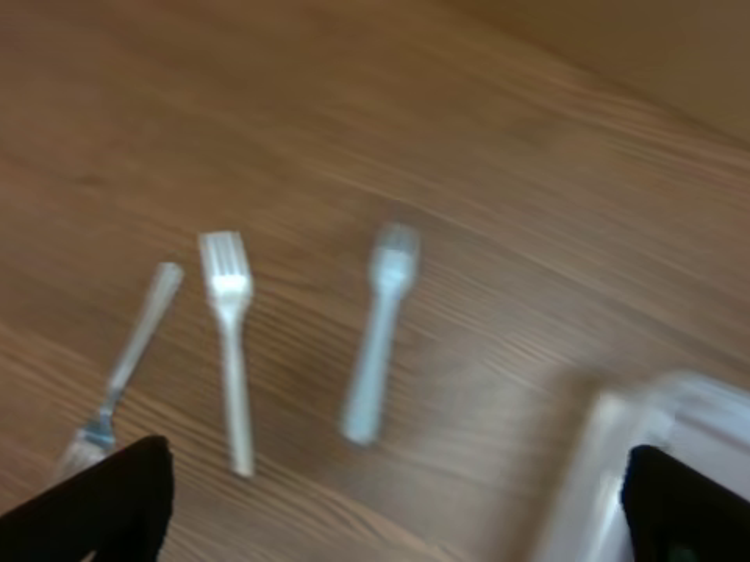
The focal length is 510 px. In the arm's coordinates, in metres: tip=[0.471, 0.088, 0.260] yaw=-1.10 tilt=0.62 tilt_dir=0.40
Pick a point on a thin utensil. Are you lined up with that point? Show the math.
Thin utensil: pixel (92, 445)
Spot straight below the gripper: (379, 392)
Gap right in the image ≈ -0.197 m
Gap up in the image ≈ -0.039 m
Image right, in the arm's axes = (cos(yaw), sin(yaw)) = (cos(-1.10), sin(-1.10)) = (0.454, -0.891)
Image up, in the arm's axes = (-sin(yaw), cos(yaw)) = (0.891, 0.454)
Move = gap right × image right + gap up × image up = -0.197 × (0.454, -0.891) + (-0.039) × (0.891, 0.454) = (-0.124, 0.158) m
Target = tip + move = (0.471, 0.088) + (-0.124, 0.158) = (0.347, 0.246) m
Length of the move = √((-0.124)² + 0.158²) = 0.201 m
Lined up (within 0.02 m)? 0.201 ≥ 0.02, so no
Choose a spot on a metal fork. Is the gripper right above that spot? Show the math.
Metal fork: pixel (394, 255)
Spot straight below the gripper: (379, 392)
Gap right in the image ≈ 0.009 m
Gap up in the image ≈ 0.101 m
Image right, in the arm's axes = (cos(yaw), sin(yaw)) = (cos(-1.10), sin(-1.10)) = (0.454, -0.891)
Image up, in the arm's axes = (-sin(yaw), cos(yaw)) = (0.891, 0.454)
Move = gap right × image right + gap up × image up = 0.009 × (0.454, -0.891) + 0.101 × (0.891, 0.454) = (0.094, 0.038) m
Target = tip + move = (0.471, 0.088) + (0.094, 0.038) = (0.565, 0.126) m
Length of the move = √(0.094² + 0.038²) = 0.101 m
Lined up (within 0.02 m)? 0.101 ≥ 0.02, so no
